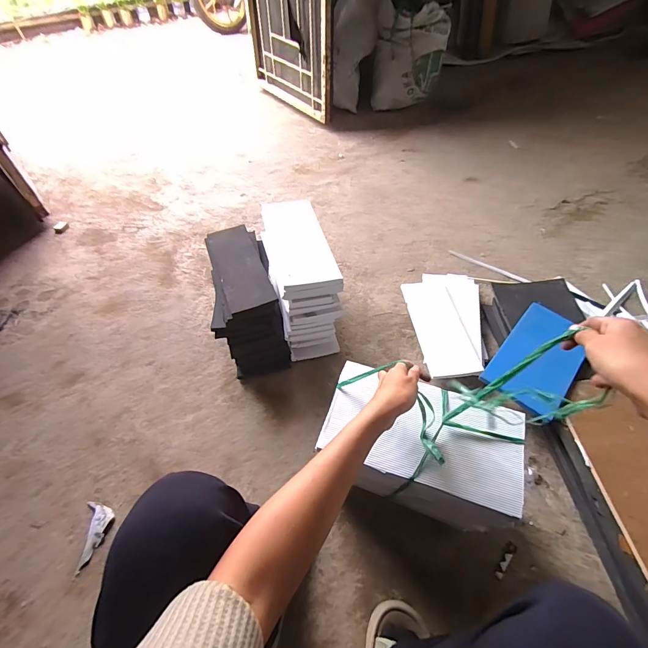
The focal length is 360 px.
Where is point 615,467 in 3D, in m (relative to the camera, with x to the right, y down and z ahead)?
(0.529, 0.262, 0.645)

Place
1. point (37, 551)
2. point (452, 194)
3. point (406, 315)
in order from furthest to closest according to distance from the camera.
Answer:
point (452, 194), point (406, 315), point (37, 551)

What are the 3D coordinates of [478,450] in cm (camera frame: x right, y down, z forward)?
(22.7, 18.6, 52.3)

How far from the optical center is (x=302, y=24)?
1556mm

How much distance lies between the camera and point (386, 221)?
1232 mm

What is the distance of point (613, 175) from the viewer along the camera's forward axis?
55.79 inches

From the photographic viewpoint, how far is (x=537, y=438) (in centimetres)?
76.1

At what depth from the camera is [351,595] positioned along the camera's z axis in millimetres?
596

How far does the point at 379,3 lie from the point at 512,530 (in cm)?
230.7

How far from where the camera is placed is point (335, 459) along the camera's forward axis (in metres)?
0.339

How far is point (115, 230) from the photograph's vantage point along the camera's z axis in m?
1.265

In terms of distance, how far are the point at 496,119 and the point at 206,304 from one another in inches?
66.99

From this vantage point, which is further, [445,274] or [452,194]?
[452,194]

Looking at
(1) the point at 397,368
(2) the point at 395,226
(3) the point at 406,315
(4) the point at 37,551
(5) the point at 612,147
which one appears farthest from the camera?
(5) the point at 612,147

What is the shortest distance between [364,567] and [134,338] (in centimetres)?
75.6

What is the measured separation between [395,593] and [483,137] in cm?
181.4

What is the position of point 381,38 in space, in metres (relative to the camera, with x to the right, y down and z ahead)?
(0.302, -1.505, 1.874)

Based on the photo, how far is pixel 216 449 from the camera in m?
0.751

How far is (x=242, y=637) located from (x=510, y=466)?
42.5 centimetres

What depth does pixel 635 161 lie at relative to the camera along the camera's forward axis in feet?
4.908

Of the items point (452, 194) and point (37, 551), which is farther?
point (452, 194)

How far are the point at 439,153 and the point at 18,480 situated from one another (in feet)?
5.810

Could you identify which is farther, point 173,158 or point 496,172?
point 173,158
